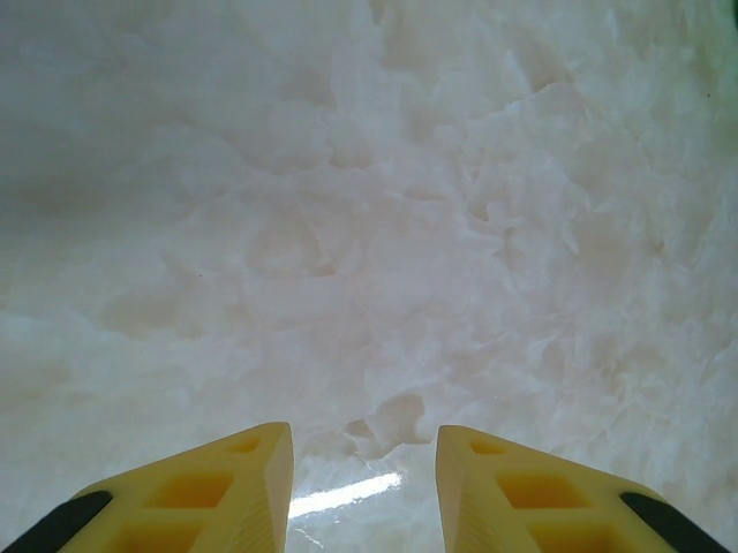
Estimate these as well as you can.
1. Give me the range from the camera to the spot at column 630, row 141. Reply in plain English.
Close to 10.7 in.
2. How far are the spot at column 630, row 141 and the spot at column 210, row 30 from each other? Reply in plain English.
I get 9.6 in.
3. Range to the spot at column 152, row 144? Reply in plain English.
6.0 in, roughly.
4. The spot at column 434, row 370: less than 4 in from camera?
no
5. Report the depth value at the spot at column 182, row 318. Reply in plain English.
6.3 in from the camera.
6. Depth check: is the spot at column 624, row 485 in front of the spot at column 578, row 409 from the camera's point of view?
yes
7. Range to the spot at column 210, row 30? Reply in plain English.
I'd say 6.3 in.
